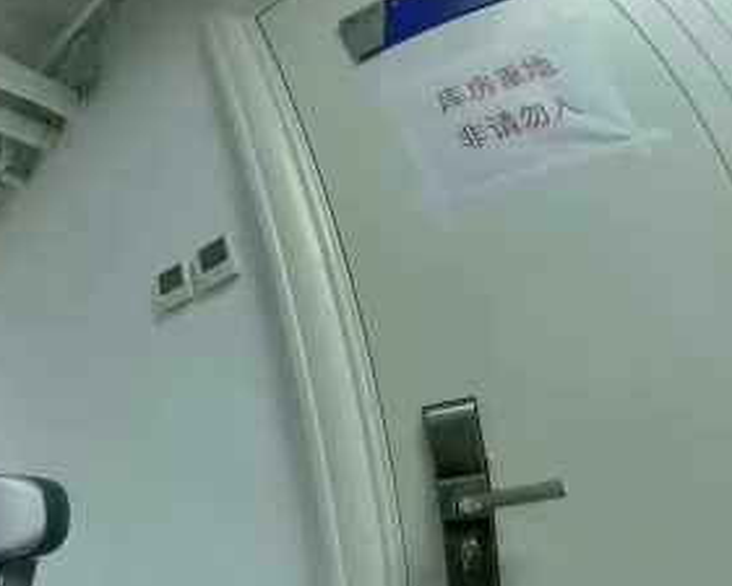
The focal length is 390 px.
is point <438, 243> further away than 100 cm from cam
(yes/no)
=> No.
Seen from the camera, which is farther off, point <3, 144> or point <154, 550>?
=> Point <3, 144>.
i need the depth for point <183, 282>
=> About 73.5 cm.
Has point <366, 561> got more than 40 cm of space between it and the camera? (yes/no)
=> Yes.
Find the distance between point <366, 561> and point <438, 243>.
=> About 47.1 cm.
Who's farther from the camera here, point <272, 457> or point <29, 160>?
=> Point <29, 160>.
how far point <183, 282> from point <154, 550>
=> About 57.5 cm.
